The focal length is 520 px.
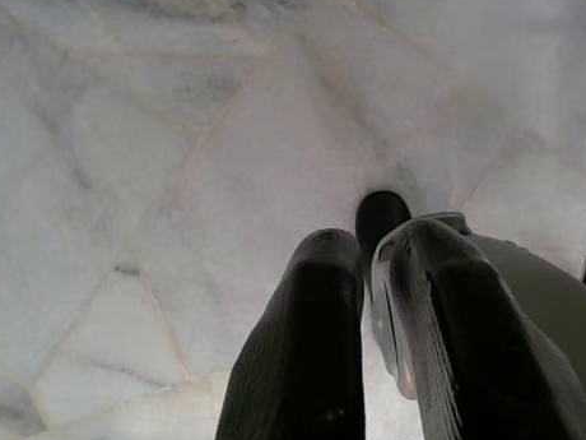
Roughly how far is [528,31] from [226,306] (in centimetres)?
50.5

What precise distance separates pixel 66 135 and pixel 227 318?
0.31 meters

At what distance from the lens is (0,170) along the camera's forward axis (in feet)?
2.30

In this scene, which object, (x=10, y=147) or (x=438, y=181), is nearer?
(x=438, y=181)

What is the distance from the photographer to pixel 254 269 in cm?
65.8

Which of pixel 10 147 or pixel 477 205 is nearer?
pixel 477 205

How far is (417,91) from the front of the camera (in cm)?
62.4

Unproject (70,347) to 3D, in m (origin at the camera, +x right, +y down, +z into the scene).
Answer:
(-0.283, 0.163, 0.696)

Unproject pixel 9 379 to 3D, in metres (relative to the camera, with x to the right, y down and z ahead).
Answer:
(-0.364, 0.205, 0.710)

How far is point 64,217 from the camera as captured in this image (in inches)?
27.19

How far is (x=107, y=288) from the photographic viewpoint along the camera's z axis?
26.99 inches

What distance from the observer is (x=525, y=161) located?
61.4 cm

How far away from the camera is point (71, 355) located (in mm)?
696

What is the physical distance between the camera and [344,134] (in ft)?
2.09

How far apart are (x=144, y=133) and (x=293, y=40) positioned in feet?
0.72

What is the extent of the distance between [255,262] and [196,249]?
7.6 centimetres

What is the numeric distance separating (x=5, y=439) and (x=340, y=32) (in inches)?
26.58

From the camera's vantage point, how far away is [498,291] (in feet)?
0.23

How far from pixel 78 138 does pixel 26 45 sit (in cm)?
13.9

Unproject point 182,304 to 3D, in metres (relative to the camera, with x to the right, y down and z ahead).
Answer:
(-0.137, 0.105, 0.672)

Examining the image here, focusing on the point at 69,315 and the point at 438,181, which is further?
the point at 69,315
